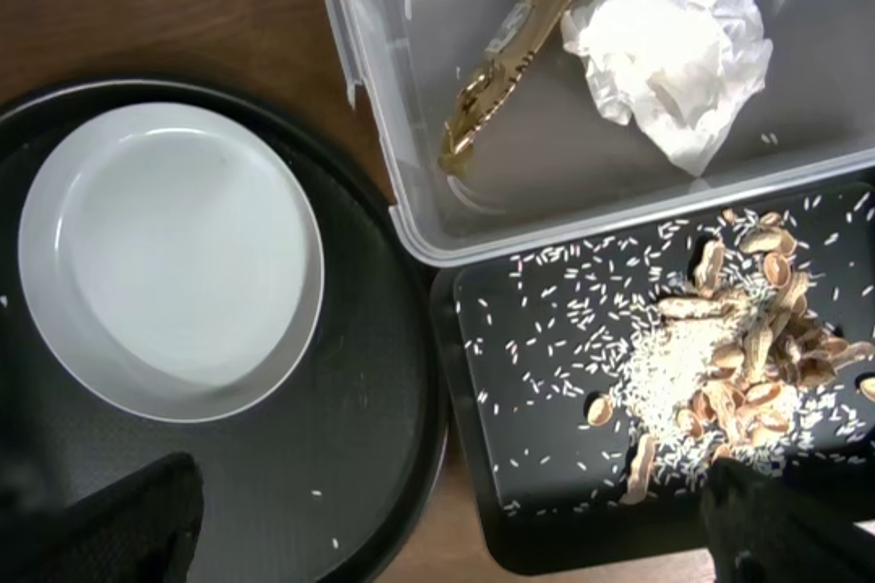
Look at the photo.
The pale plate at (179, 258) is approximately 18.3 cm in width.
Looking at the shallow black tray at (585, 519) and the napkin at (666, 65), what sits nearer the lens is the napkin.
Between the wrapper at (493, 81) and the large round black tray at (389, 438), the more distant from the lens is the large round black tray.
